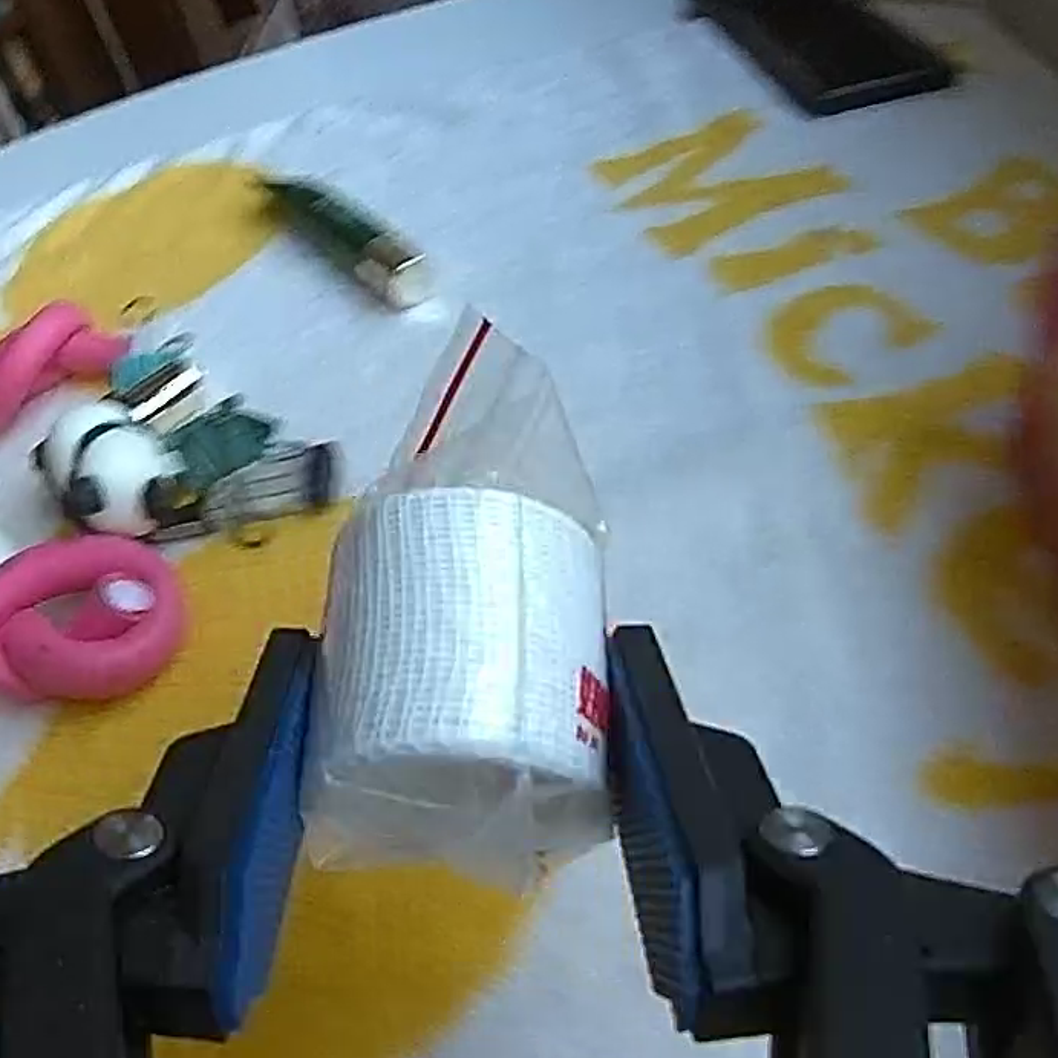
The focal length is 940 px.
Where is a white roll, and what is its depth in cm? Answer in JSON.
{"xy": [461, 630], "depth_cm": 10.3}
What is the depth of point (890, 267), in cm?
26.7
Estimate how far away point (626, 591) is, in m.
0.211
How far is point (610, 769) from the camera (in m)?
0.097
